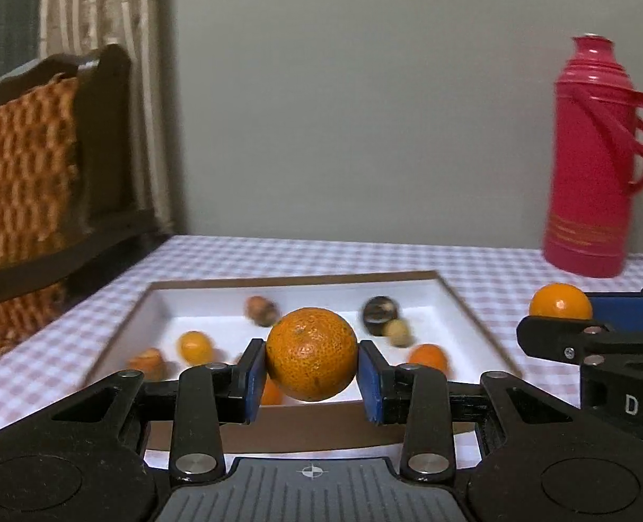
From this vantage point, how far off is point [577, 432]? 6.3 cm
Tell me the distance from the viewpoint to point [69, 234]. 55.6 cm
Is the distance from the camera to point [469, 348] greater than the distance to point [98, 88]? no
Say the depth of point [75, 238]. 53.5 cm
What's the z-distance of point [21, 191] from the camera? 60.4 cm
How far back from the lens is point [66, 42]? 62.5 cm
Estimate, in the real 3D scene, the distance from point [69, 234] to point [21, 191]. 20.1 cm
